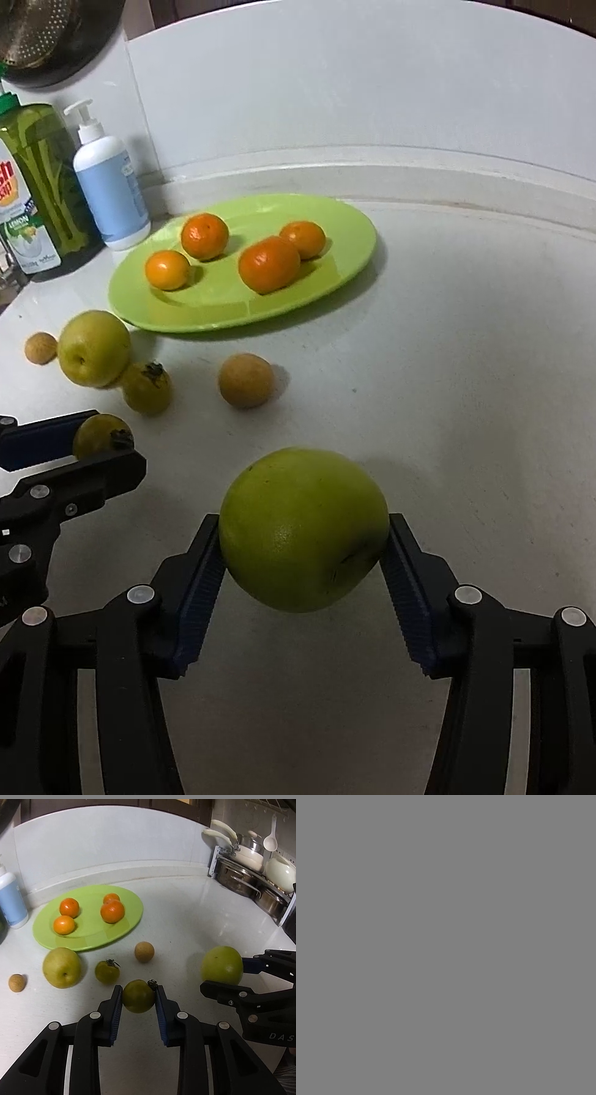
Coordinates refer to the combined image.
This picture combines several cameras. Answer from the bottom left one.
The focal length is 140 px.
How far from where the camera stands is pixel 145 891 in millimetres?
355

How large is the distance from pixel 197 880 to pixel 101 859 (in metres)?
0.370

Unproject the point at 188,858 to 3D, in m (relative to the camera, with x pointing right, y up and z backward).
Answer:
(0.169, 0.362, -0.473)

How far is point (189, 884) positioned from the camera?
0.439m

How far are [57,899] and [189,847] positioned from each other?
50.3cm

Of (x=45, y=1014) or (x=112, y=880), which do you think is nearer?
(x=45, y=1014)

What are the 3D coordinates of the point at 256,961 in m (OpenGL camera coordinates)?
(0.125, -0.014, -0.124)

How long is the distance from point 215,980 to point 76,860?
0.399m

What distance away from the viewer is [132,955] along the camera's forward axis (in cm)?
20.0

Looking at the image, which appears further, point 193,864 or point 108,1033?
point 193,864

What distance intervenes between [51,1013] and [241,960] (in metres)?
0.219

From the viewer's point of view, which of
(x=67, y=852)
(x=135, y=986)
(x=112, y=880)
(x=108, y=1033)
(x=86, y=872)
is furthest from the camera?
(x=112, y=880)

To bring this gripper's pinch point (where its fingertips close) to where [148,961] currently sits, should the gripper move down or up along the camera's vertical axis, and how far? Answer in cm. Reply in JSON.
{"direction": "up", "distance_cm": 2.1}

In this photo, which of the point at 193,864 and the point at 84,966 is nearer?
the point at 84,966

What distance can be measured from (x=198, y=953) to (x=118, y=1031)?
0.541 feet

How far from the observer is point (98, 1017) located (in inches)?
2.80

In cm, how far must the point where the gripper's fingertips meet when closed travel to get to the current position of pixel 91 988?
6.8

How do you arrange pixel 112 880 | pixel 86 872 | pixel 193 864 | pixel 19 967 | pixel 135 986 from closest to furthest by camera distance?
pixel 135 986
pixel 19 967
pixel 86 872
pixel 112 880
pixel 193 864

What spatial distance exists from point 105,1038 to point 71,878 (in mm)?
385

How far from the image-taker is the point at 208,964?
0.411ft

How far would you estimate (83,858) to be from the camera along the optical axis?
289mm

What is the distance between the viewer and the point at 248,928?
0.301 metres

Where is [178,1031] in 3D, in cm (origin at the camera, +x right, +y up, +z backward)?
(1.8, -4.7, -6.7)

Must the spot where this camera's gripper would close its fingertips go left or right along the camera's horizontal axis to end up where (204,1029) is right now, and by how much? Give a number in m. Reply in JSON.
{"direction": "right", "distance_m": 0.043}

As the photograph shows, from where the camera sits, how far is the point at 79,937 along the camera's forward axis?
0.204 m

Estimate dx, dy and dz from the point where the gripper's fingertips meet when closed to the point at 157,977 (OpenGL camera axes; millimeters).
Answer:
(22, 2, -51)

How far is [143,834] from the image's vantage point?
0.326m
